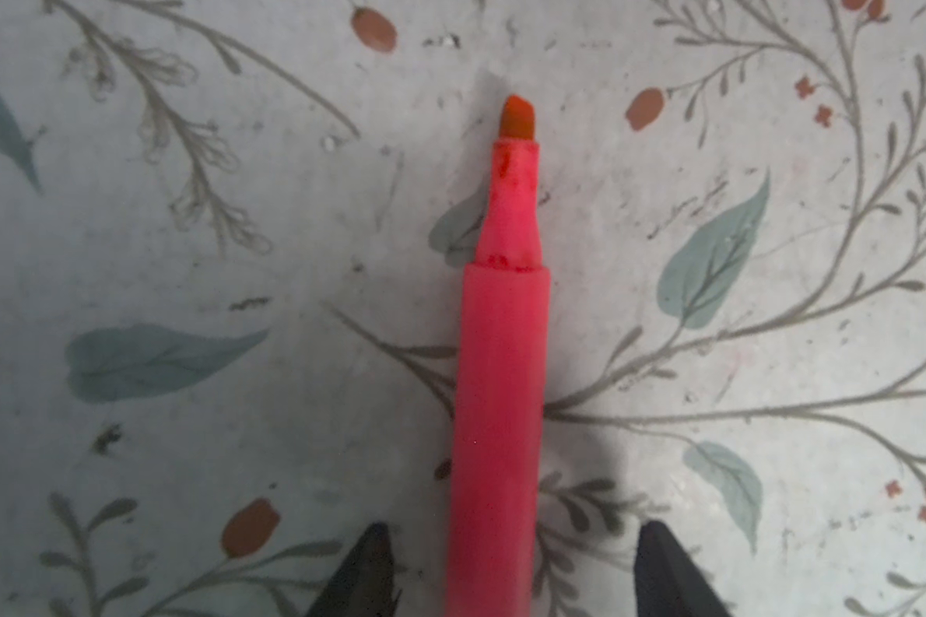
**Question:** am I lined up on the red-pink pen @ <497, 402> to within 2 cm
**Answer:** No.

